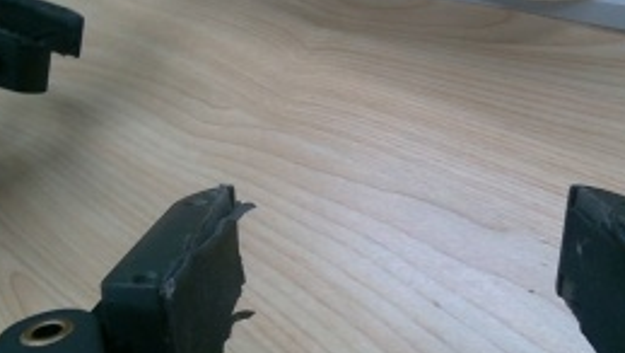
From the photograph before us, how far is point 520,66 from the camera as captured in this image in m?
0.208

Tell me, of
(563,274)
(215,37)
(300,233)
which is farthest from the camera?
(215,37)

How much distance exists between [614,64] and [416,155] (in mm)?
82

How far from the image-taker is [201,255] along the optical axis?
7.9cm

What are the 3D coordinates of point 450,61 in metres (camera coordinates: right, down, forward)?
(0.060, -0.050, 0.227)

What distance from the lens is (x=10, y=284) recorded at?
0.273 m

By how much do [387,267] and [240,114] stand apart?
0.121m

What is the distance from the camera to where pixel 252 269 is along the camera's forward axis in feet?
0.696

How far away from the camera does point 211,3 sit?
342 millimetres

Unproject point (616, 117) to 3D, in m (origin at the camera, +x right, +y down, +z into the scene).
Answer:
(0.108, -0.021, 0.178)

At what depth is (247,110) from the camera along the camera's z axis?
0.878 ft

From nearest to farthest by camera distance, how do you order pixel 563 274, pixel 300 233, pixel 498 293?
pixel 563 274 < pixel 498 293 < pixel 300 233

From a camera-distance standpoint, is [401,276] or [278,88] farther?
[278,88]

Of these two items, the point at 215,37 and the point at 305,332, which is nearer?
the point at 305,332

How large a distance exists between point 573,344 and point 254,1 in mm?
258

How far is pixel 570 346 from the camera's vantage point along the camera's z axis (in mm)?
145

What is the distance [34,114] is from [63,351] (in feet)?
1.104

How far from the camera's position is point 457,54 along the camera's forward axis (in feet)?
0.745

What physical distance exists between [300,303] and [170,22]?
0.755ft

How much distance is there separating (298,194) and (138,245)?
0.145 meters

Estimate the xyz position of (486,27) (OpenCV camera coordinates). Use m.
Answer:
(0.077, -0.066, 0.228)

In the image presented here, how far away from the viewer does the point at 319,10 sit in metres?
0.288
